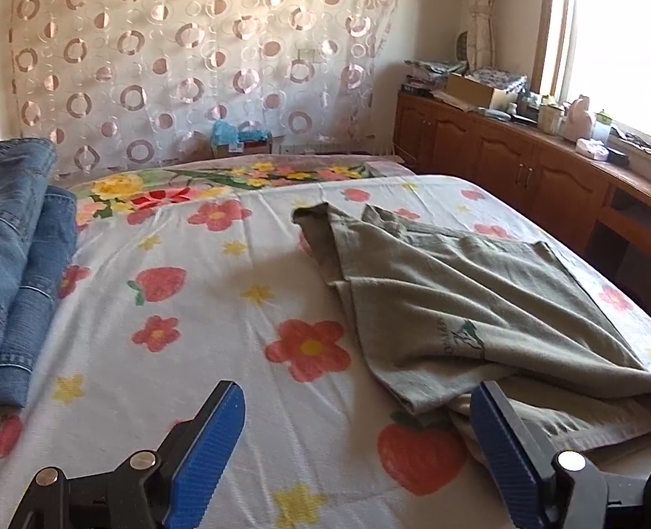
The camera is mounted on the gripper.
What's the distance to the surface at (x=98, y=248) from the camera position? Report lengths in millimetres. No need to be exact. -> From the viewpoint of this photo, the surface at (x=98, y=248) is 341 millimeters away.
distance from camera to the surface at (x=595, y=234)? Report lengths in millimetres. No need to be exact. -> In this image, the depth of the surface at (x=595, y=234) is roughly 1189 millimeters.
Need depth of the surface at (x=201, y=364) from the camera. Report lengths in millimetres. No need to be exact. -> Along the camera's viewing axis, the surface at (x=201, y=364) is 228 millimeters out.
